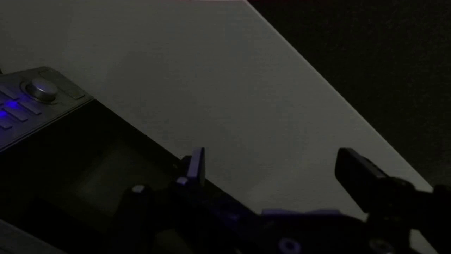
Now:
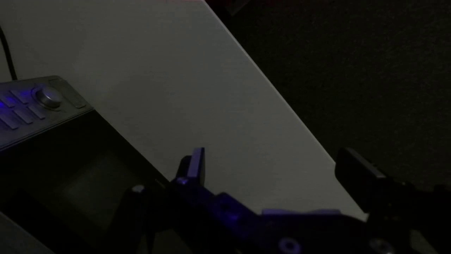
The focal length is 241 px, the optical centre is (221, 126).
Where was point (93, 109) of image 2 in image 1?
[93, 98]
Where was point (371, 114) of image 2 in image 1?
[381, 68]
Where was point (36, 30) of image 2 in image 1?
[13, 18]
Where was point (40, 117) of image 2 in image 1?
[35, 112]
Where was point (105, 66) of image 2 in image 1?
[97, 48]
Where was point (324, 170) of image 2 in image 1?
[352, 128]
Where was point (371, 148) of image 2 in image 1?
[385, 103]
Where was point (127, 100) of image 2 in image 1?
[128, 83]
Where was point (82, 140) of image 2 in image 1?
[87, 132]
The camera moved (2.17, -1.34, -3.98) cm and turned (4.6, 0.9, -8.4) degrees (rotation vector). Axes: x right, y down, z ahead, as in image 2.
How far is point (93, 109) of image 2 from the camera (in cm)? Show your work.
In image 1: (93, 98)
Lens distortion: small
Corrected for the turn = (93, 98) rotated by (-4.6, -0.9, 8.4) degrees = (93, 99)
Disparity in y = 99 - 109 = -10 px
Pixels from centre = 99 - 126 = -27 px
Depth = (focal length · move down - pixels from centre · move ahead) / disparity = (241 · (-1.34) - (-27) · (-3.98)) / (-10) = (-322.94 - 107.46) / (-10) = -430.4 / (-10) = 43.0 cm
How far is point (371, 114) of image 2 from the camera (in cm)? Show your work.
In image 1: (381, 68)
Lens distortion: small
Corrected for the turn = (381, 68) rotated by (-4.6, -0.9, 8.4) degrees = (379, 112)
Disparity in x = 379 - 371 = 8 px, too small to triangulate
Depth by eye ≈ 144.1 cm
